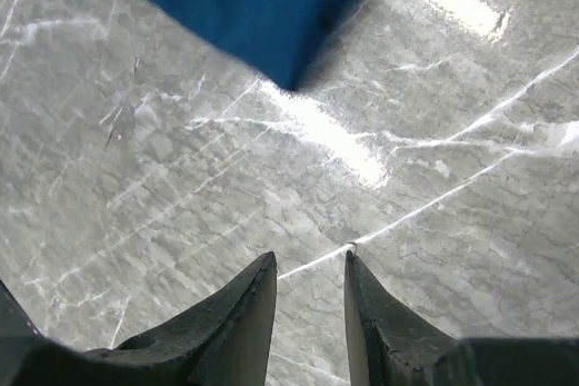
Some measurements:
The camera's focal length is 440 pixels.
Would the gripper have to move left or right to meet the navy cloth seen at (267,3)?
Hmm, left.
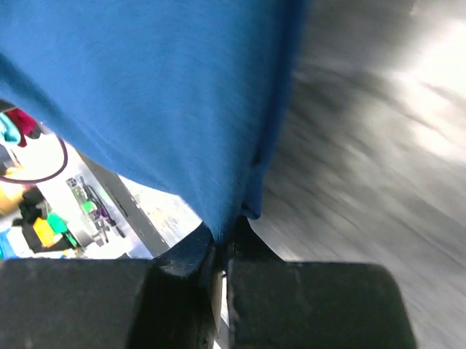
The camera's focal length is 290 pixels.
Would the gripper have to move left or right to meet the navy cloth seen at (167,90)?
Hmm, left.
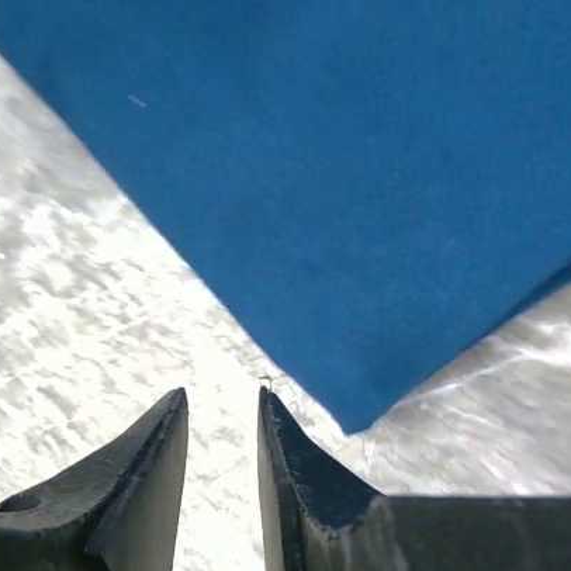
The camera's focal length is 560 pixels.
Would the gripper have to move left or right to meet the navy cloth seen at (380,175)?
Hmm, right.
